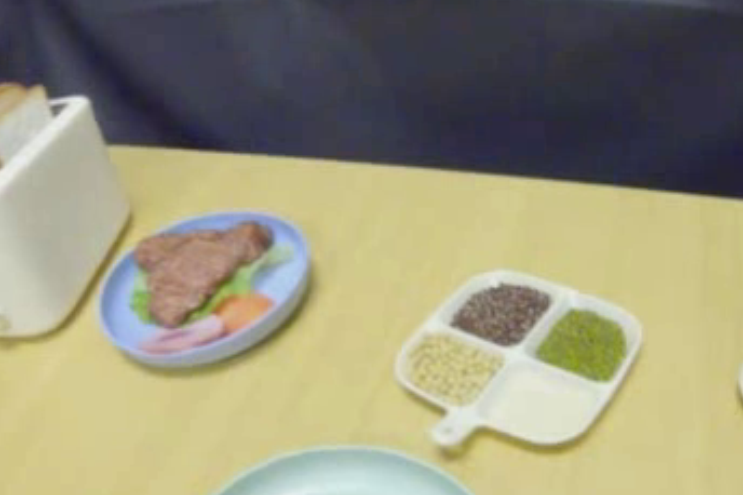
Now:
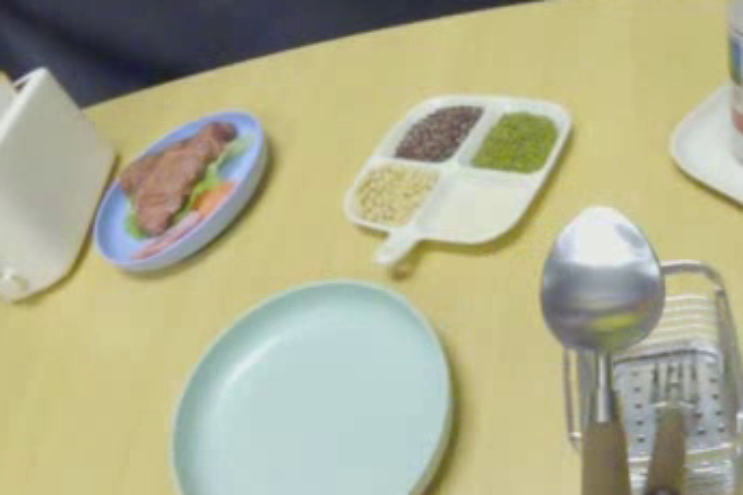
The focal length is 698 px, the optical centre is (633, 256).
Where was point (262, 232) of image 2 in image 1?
[292, 362]
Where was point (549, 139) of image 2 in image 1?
[619, 348]
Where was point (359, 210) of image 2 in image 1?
[411, 375]
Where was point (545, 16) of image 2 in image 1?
[613, 201]
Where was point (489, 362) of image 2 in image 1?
out of view
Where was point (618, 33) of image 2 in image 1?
[686, 239]
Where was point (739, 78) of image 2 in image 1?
out of view
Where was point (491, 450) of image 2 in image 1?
out of view
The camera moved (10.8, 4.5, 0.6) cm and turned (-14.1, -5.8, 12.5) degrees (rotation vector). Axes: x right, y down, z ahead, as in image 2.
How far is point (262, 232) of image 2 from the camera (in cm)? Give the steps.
In image 1: (292, 362)
Lens distortion: too large to triangulate
Depth by eye ~ 52.1 cm
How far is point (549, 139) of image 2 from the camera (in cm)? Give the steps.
In image 1: (619, 348)
Lens distortion: too large to triangulate
Depth by eye ~ 52.0 cm
